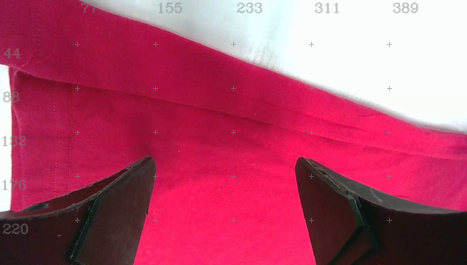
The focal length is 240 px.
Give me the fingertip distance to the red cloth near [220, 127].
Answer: Around 2.6 cm.
